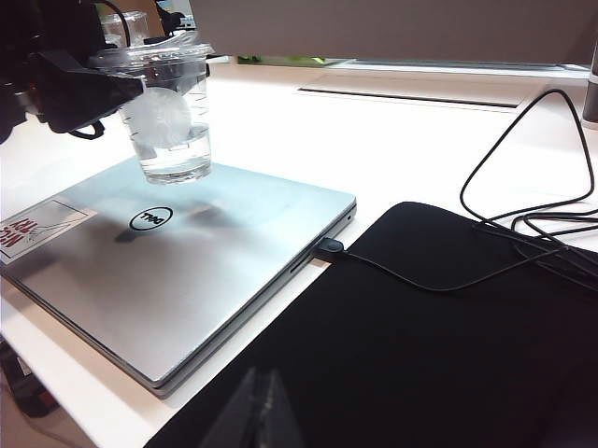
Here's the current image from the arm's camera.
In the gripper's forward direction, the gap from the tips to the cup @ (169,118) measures 27.5 cm.
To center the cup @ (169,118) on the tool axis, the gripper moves 10.6 cm to the left and 2.7 cm down.
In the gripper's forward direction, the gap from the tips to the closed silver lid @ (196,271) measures 19.4 cm.
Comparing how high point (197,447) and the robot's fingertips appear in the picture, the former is lower.
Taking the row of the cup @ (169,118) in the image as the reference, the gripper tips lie below it.
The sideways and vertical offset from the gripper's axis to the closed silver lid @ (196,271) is 7.8 cm to the left and 12.0 cm down.
